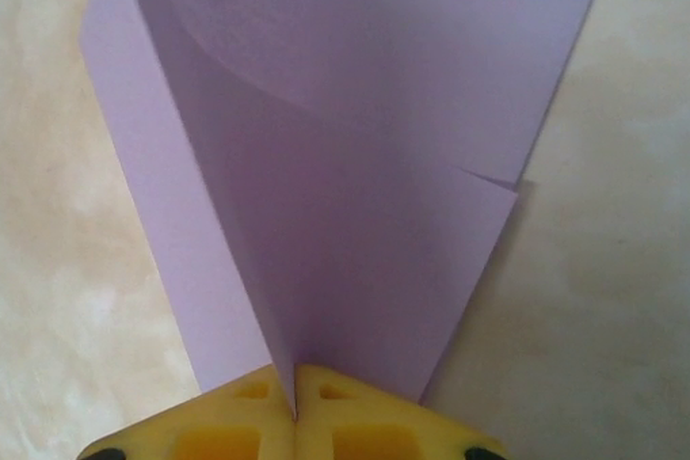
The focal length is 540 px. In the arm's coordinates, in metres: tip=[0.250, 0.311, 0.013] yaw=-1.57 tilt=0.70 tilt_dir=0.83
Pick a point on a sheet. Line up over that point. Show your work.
Sheet: pixel (372, 64)
Going straight down, the gripper lands at: (299, 388)
Offset right in the image ≈ 0.015 m
Offset up in the image ≈ 0.055 m
Image right, in the arm's axes = (cos(yaw), sin(yaw)) = (cos(-1.57), sin(-1.57)) = (0.001, -1.000)
Image up, in the arm's axes = (-sin(yaw), cos(yaw)) = (1.000, 0.001)
Move = offset right × image right + offset up × image up = 0.015 × (0.001, -1.000) + 0.055 × (1.000, 0.001) = (0.055, -0.015) m
Target = tip + move = (0.250, 0.311) + (0.055, -0.015) = (0.305, 0.296) m
Distance to move = √(0.055² + (-0.015)²) = 0.057 m
Lined up to begin with (within 0.02 m)? 0.057 ≥ 0.02, so no
